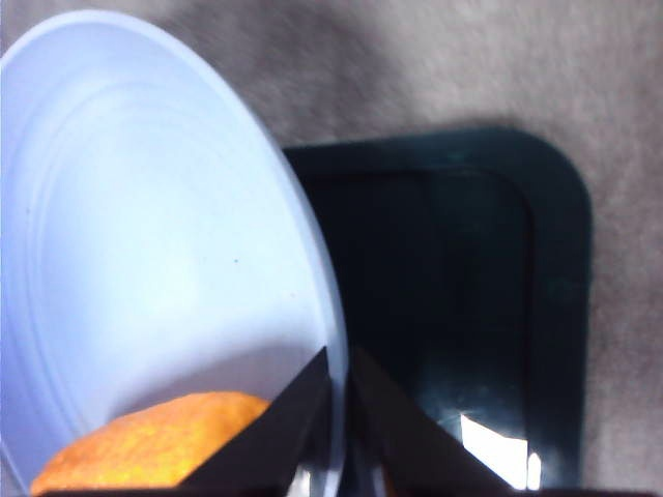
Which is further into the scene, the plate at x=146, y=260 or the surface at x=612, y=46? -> The plate at x=146, y=260.
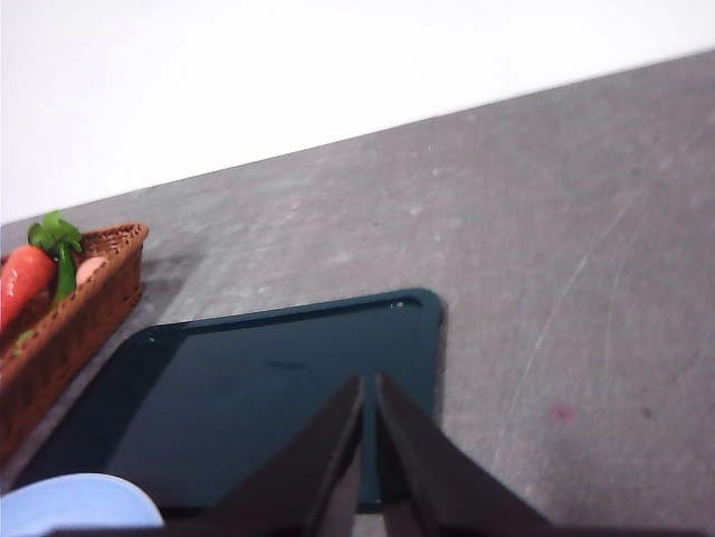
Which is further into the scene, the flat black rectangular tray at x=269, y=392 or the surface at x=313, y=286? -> The surface at x=313, y=286.
